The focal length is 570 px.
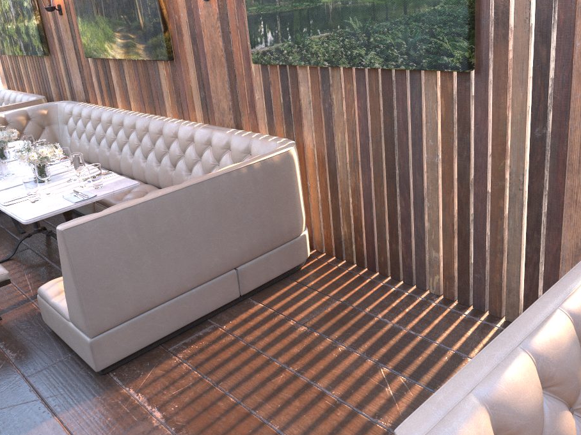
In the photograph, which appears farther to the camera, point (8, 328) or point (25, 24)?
point (25, 24)

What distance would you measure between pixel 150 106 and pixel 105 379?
2985mm

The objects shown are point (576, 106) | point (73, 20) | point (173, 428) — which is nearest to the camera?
point (576, 106)

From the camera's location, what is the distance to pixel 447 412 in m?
1.35

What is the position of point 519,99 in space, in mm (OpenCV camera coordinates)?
(1069, -553, 2631)

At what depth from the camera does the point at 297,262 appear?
3822 millimetres

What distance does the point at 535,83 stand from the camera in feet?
8.36

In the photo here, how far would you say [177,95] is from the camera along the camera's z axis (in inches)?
190

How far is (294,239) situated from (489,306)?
1271mm

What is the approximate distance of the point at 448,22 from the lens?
8.79ft

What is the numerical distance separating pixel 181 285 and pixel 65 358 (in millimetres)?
762

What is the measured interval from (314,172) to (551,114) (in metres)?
1.64

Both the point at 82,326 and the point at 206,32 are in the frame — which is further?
the point at 206,32

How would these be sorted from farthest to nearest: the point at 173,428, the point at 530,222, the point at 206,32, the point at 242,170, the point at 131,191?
the point at 131,191 → the point at 206,32 → the point at 242,170 → the point at 530,222 → the point at 173,428

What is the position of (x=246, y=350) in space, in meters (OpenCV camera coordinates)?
(-0.24, 0.72, 3.10)

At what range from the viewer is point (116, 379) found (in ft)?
9.79

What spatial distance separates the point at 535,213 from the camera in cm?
277

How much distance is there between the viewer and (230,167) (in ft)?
10.9

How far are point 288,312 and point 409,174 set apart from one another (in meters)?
1.08

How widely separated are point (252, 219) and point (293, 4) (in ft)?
4.38

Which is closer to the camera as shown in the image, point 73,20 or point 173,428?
point 173,428

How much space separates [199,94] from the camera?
4.57 metres

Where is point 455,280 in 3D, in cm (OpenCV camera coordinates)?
(95, 36, 330)
